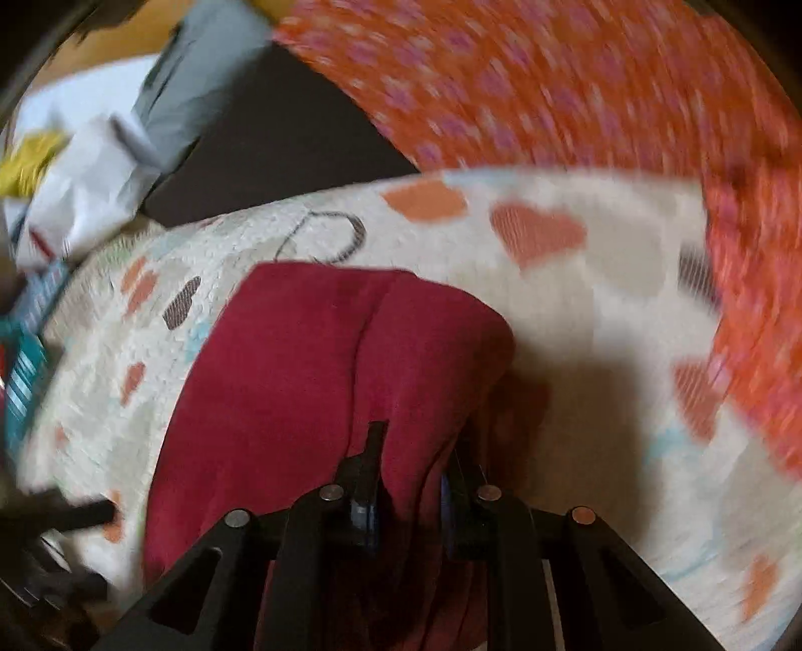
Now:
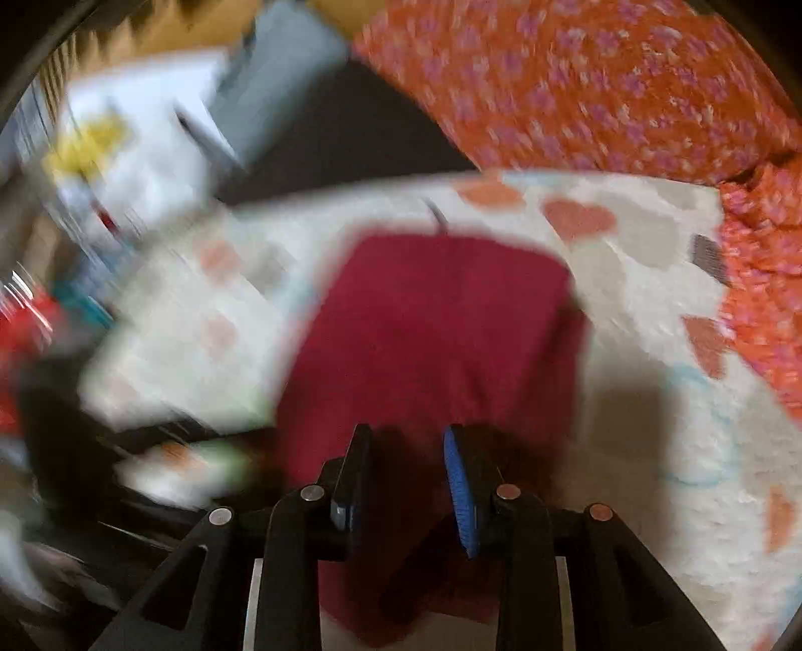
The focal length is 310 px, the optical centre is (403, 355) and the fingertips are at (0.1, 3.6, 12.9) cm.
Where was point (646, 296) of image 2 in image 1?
[625, 336]
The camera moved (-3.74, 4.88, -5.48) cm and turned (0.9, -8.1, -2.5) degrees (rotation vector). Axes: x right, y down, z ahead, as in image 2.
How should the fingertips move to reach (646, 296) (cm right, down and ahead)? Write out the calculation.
Match in image 1: (625, 336)
Lens distortion: too large to triangulate
Depth by eye ≈ 20.4 cm
Right of the camera ≈ 21.2 cm
Down from the camera ≈ -5.2 cm
From the fingertips = (right, down, depth) - fingertips = (21.2, -5.2, 20.4) - (0.1, 3.6, 12.9) = (21.1, -8.8, 7.5) cm
If I closed now, would that point be between the fingertips? no
